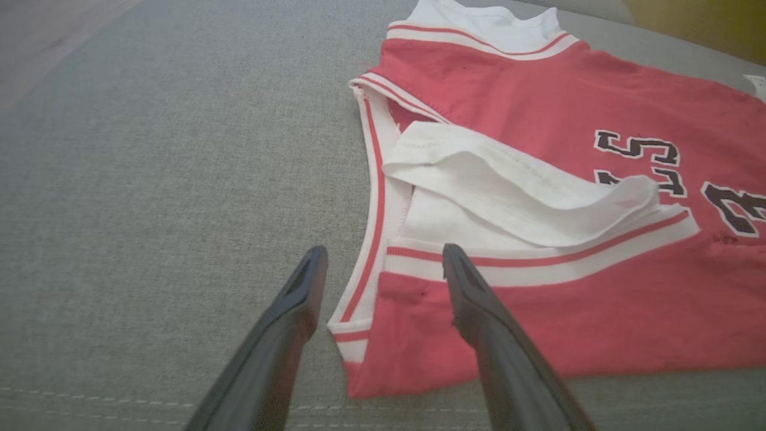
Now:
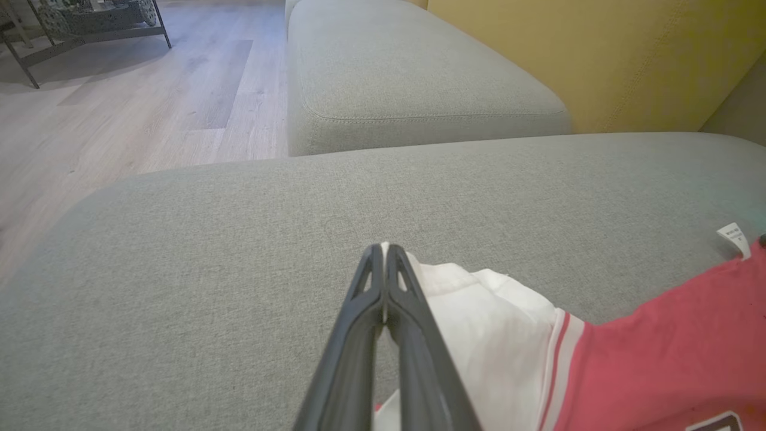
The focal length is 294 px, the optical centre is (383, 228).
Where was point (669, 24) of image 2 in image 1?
out of view
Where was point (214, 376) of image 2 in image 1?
[290, 31]
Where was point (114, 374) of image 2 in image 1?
[222, 22]
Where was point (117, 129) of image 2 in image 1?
out of view
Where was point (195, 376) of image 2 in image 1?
[277, 30]
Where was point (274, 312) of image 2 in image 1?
[336, 18]
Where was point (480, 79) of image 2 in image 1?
out of view
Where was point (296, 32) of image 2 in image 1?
out of view
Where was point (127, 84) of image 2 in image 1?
out of view
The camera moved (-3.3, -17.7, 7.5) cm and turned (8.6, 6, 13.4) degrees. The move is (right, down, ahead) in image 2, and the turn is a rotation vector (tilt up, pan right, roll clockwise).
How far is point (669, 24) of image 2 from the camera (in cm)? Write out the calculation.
In image 1: out of view, so can't triangulate
Depth ≈ 45.3 cm
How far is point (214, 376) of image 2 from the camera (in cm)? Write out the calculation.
In image 1: (290, 31)
Lens distortion: small
With the camera's turn undone = (290, 31) rotated by (-8.6, -6, -13.4) degrees = (227, 111)
Shift in y = 111 - 376 = -265 px
Pixels from centre = 111 - 228 = -117 px
Depth = (focal length * move down - pixels from centre * move ahead) / shift = (294 * (-17.7) - (-117) * 7.5) / (-265) = (-5203.8 - (-877.5)) / (-265) = -4326.3 / (-265) = 16.3 cm
